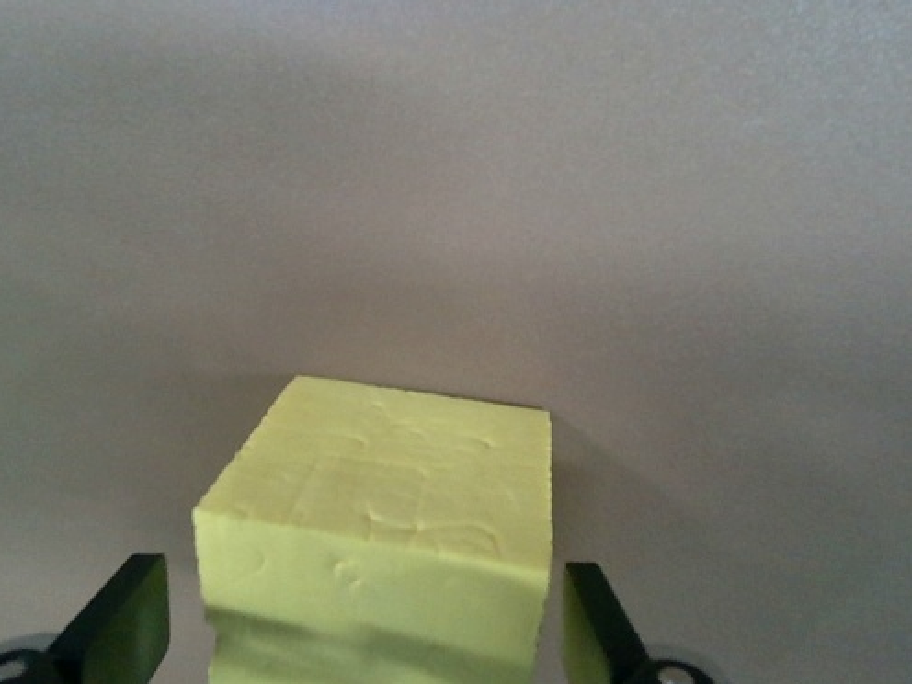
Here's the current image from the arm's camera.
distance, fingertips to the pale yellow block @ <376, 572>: 0.05 meters
